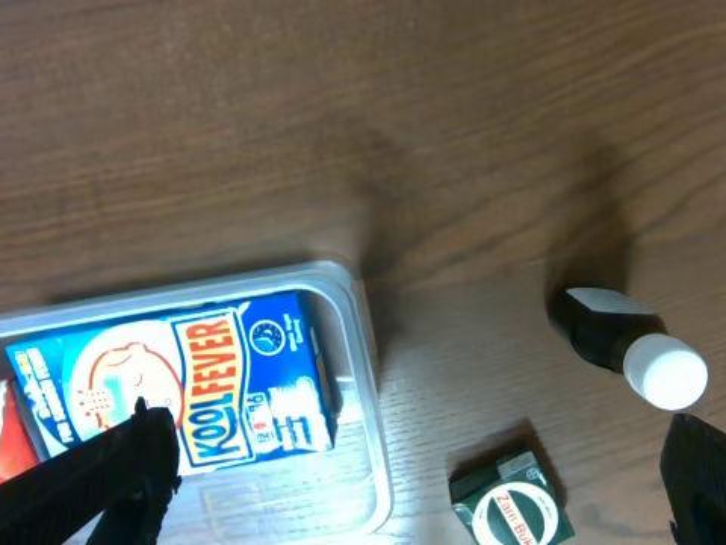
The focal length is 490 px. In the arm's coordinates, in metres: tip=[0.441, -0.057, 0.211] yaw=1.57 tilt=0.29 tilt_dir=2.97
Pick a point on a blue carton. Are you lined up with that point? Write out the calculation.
Blue carton: at (217, 361)
Going straight down, the gripper lands at: (403, 276)
Offset right in the picture ~ -0.110 m
Offset up in the picture ~ -0.046 m
Picture right, in the arm's axes = (cos(yaw), sin(yaw)) = (cos(1.57), sin(1.57)) = (0.001, 1.000)
Picture up, in the arm's axes = (-sin(yaw), cos(yaw)) = (-1.000, 0.001)
Move = offset right * picture right + offset up * picture up = -0.110 * (0.001, 1.000) + (-0.046) * (-1.000, 0.001) = (0.046, -0.110) m
Target = tip + move = (0.441, -0.057) + (0.046, -0.110) = (0.487, -0.167) m
Distance to move = sqrt(0.046**2 + (-0.110)**2) = 0.119 m
Lined up (within 0.02 m)? 0.119 >= 0.02, so no
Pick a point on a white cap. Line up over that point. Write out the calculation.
White cap: at (663, 368)
Going straight down, the gripper lands at: (403, 276)
Offset right in the picture ~ 0.110 m
Offset up in the picture ~ -0.023 m
Picture right, in the arm's axes = (cos(yaw), sin(yaw)) = (cos(1.57), sin(1.57)) = (0.001, 1.000)
Picture up, in the arm's axes = (-sin(yaw), cos(yaw)) = (-1.000, 0.001)
Move = offset right * picture right + offset up * picture up = 0.110 * (0.001, 1.000) + (-0.023) * (-1.000, 0.001) = (0.023, 0.110) m
Target = tip + move = (0.441, -0.057) + (0.023, 0.110) = (0.464, 0.053) m
Distance to move = sqrt(0.023**2 + 0.110**2) = 0.112 m
Already lined up (within 0.02 m)? 0.112 >= 0.02, so no
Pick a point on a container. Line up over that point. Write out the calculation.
Container: at (310, 498)
Going straight down, the gripper lands at: (403, 276)
Offset right in the picture ~ -0.065 m
Offset up in the picture ~ -0.159 m
Picture right, in the arm's axes = (cos(yaw), sin(yaw)) = (cos(1.57), sin(1.57)) = (0.001, 1.000)
Picture up, in the arm's axes = (-sin(yaw), cos(yaw)) = (-1.000, 0.001)
Move = offset right * picture right + offset up * picture up = -0.065 * (0.001, 1.000) + (-0.159) * (-1.000, 0.001) = (0.159, -0.065) m
Target = tip + move = (0.441, -0.057) + (0.159, -0.065) = (0.600, -0.122) m
Distance to move = sqrt(0.159**2 + (-0.065)**2) = 0.172 m
Already lined up (within 0.02 m)? 0.172 >= 0.02, so no
